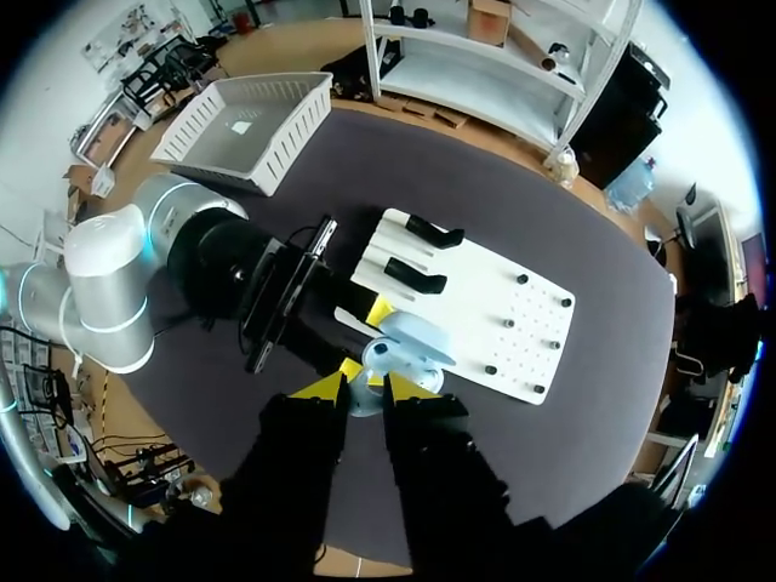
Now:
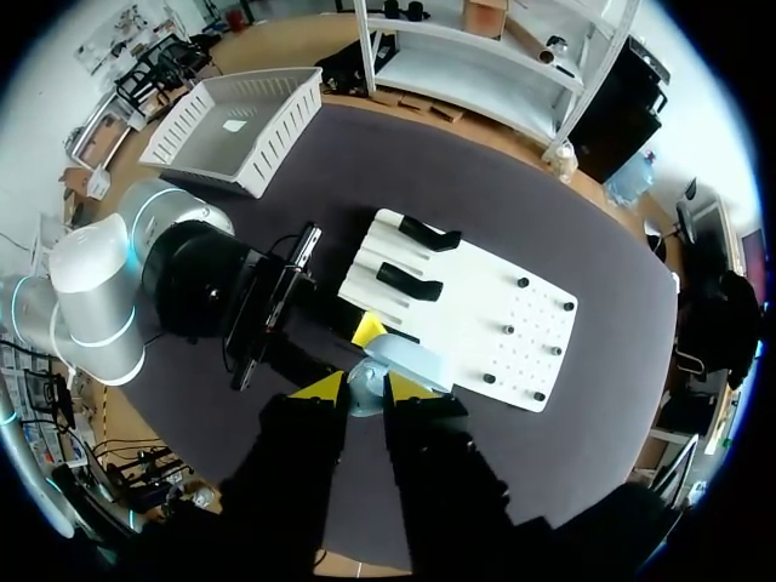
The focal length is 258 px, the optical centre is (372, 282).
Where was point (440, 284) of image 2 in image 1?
[444, 278]
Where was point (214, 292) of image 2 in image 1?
[238, 274]
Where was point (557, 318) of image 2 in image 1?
[555, 313]
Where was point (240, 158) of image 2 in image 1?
[254, 156]
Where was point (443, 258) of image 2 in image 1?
[446, 255]
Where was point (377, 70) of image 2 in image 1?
[382, 76]
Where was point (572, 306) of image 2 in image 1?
[570, 302]
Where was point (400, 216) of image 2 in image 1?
[407, 215]
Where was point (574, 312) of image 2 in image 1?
[571, 308]
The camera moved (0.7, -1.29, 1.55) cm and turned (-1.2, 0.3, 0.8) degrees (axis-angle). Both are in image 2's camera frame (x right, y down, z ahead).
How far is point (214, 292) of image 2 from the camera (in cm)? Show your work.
Match in image 1: (238, 274)
Lens distortion: too large to triangulate
Depth ~ 12.4 cm
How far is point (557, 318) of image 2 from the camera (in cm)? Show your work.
Match in image 1: (555, 313)
Lens distortion: too large to triangulate
Depth ~ 26.4 cm
